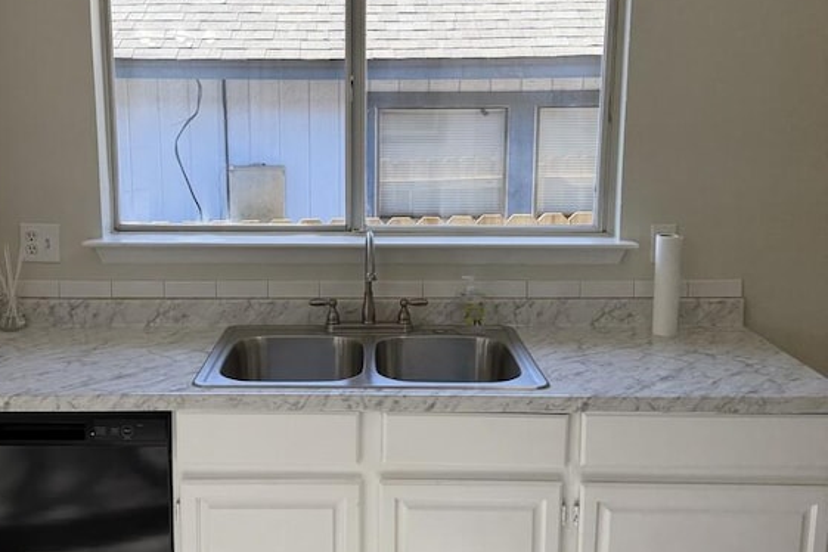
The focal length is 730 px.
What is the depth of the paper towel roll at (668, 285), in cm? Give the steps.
Edges: (668, 232), (665, 339)
Real span: about 31.7 cm
Span in the image = sqrt((668 - 665)^2 + (339 - 232)^2) = 107 px
Distance = focal length * real span / span in the image = 730 * 31.7 / 107 = 216.3 cm
